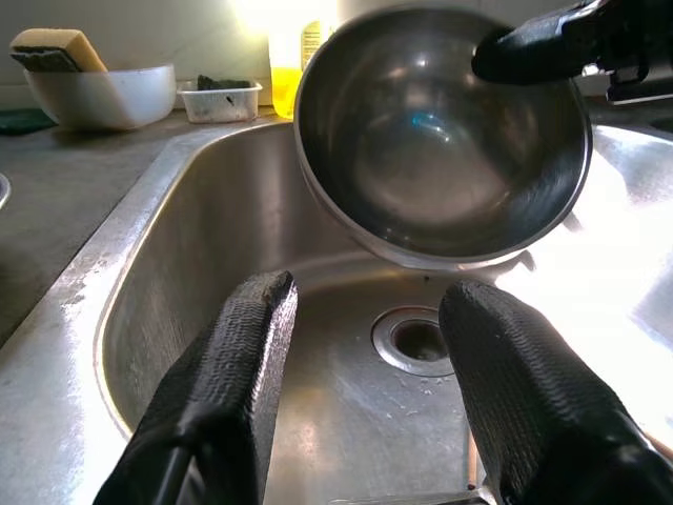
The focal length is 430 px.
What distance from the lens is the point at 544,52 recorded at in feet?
0.651

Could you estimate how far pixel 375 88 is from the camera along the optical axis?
253mm

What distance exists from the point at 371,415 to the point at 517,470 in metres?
0.323

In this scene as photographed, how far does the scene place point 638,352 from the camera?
40.4 centimetres

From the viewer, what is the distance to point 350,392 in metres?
0.388

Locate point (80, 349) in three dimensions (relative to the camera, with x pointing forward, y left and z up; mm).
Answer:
(145, 88, -32)

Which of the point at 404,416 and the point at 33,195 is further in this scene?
the point at 404,416

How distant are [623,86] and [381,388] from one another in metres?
0.298

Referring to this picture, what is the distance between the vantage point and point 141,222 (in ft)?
0.785

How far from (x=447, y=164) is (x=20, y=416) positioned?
0.754 feet

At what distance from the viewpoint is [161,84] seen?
0.438m

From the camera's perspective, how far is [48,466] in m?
0.106

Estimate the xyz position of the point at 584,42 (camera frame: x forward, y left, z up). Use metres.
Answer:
(0.183, -0.104, 0.090)

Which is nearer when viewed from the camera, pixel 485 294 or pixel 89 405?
pixel 485 294

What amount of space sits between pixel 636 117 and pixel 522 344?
56.1 cm

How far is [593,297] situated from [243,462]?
1.580ft

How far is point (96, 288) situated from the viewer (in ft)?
0.585

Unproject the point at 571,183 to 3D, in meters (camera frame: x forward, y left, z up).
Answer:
(0.214, -0.115, 0.035)

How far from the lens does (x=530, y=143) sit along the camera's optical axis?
24.2 cm

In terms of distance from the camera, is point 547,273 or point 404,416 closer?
point 404,416

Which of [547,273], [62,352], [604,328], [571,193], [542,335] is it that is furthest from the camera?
[547,273]

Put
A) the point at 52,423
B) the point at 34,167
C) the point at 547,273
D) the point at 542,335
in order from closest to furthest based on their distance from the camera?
the point at 542,335
the point at 52,423
the point at 34,167
the point at 547,273
